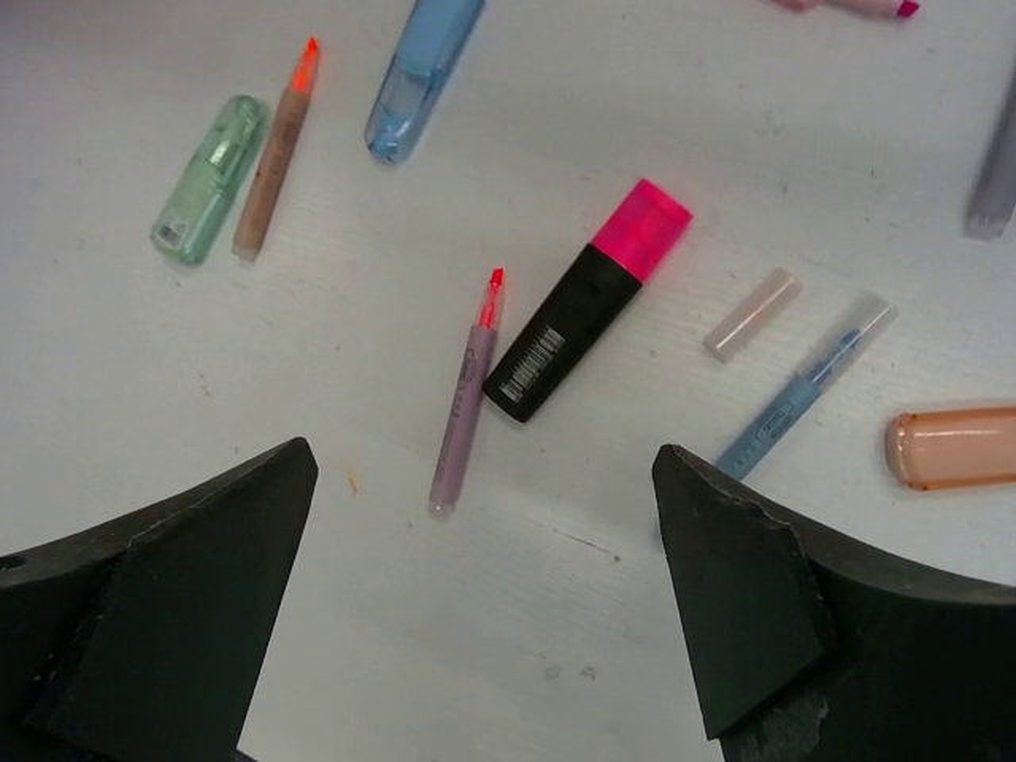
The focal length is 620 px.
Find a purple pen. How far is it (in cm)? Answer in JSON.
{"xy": [453, 461], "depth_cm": 26.2}
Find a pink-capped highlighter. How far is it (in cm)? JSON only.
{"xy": [629, 246], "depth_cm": 23.7}
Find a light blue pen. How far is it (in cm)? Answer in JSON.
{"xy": [873, 313], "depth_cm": 22.8}
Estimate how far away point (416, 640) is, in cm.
27.1
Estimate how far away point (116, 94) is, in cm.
32.2
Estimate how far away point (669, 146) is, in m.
0.249
